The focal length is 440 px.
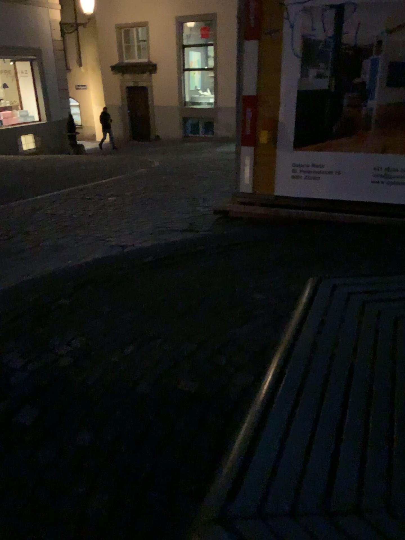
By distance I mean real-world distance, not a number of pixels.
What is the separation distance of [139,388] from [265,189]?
131 inches

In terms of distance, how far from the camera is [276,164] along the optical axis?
4.68 m

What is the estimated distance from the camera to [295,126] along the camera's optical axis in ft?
14.8

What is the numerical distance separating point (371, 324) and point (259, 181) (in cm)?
338

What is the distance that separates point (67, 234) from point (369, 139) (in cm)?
321

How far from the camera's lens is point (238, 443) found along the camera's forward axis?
1182 millimetres

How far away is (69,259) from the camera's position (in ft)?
13.2

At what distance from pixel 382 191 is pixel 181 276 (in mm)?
2349

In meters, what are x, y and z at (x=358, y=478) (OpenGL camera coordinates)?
(0.39, -0.54, -1.10)

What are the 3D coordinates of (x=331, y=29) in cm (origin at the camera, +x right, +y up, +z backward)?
(120, 217, -410)

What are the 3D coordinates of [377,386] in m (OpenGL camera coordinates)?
(0.57, -0.40, -1.44)

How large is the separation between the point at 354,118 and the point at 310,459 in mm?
3829

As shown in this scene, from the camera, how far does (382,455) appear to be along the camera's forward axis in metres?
1.19

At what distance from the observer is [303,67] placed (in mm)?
4281

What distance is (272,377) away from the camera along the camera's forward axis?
1.47 metres

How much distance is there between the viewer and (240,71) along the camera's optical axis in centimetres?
452

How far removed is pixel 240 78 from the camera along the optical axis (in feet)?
14.9
